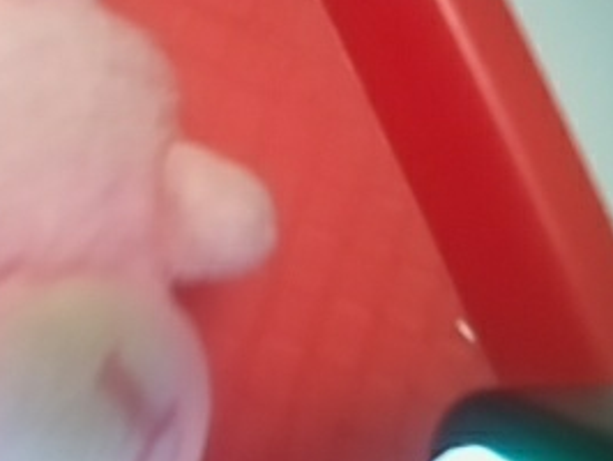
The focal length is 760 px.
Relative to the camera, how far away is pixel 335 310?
0.12 metres

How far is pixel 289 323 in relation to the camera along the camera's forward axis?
0.12 m

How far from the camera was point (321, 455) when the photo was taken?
0.376ft

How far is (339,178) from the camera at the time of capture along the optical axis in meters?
0.12

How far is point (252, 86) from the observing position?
0.395 ft

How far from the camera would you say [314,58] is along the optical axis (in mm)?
126

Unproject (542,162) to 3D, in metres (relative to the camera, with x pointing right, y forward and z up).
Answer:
(0.034, 0.118, 0.010)

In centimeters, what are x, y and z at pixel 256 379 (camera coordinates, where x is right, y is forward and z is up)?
(-0.7, 11.2, -2.2)

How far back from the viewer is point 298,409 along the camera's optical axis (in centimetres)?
11.4

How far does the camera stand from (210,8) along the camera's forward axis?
0.393ft

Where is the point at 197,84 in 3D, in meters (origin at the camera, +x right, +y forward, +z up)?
(-0.016, 0.116, 0.022)

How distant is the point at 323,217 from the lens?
4.78 inches
